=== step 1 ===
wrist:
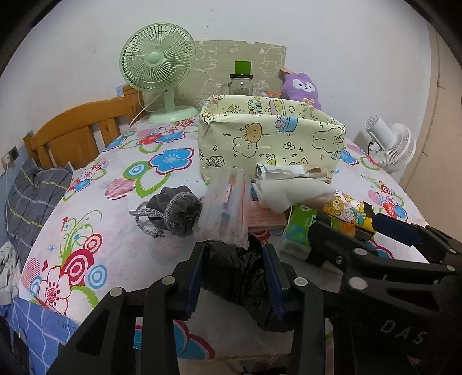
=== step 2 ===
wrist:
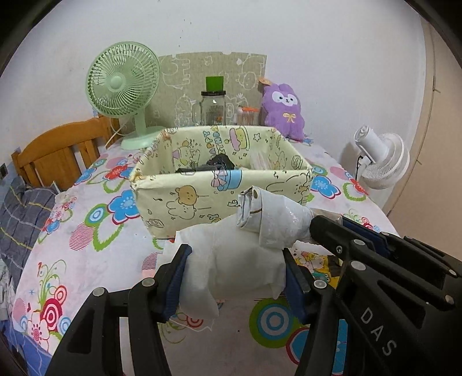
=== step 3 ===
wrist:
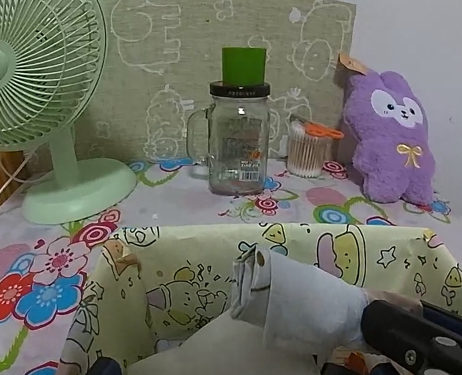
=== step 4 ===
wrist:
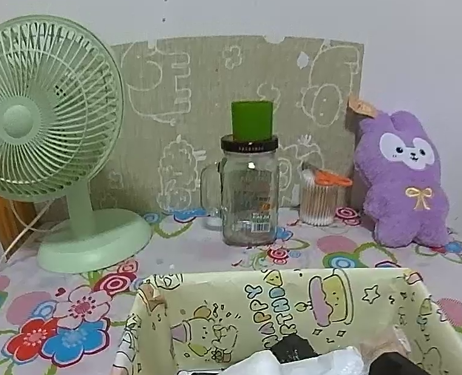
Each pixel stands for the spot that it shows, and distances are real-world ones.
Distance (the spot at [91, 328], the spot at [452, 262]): 18.3 in.
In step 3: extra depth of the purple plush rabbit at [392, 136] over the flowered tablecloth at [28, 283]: 5.6 in.
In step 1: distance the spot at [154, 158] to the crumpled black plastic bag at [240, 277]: 11.3 in.
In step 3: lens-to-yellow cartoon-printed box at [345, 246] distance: 6.9 in.
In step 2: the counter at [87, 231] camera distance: 8.6 in.
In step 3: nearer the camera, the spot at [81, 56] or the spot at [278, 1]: The spot at [81, 56].
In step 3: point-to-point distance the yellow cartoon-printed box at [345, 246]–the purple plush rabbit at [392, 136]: 12.1 in.
